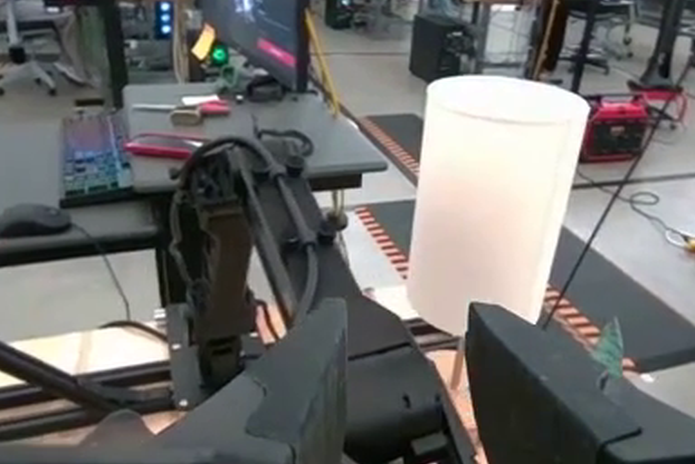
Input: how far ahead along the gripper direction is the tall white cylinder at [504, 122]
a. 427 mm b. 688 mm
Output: a
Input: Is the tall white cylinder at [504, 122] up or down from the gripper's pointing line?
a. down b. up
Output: a
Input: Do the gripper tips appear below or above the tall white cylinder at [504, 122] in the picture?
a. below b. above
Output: a
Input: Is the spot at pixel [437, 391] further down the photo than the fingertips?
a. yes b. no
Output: a
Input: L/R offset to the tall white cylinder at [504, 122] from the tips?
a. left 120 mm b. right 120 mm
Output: b
